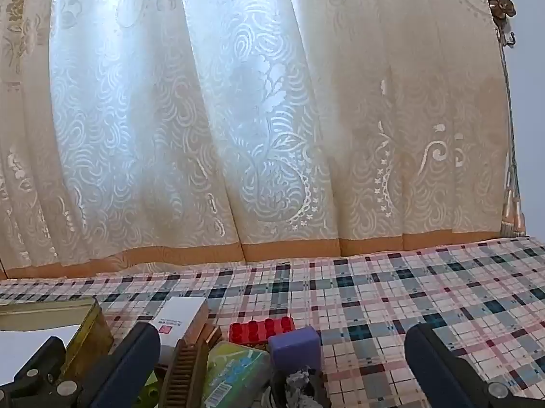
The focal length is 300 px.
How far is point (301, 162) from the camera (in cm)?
39.4
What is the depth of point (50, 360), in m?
0.119
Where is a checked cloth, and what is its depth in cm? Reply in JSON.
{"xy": [520, 330], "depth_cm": 22.5}
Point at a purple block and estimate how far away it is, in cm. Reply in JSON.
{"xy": [295, 350], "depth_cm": 22.2}
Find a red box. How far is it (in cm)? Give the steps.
Pixel: (254, 333)
Edges: (228, 336), (294, 328)
Size in the image = sqrt((294 - 228)^2 + (336 - 328)^2) = 66 px
Actual size: about 6.2 cm
Distance from the camera = focal length * actual size / size in the image = 300 * 6.2 / 66 = 28.2 cm
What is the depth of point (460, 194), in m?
0.405
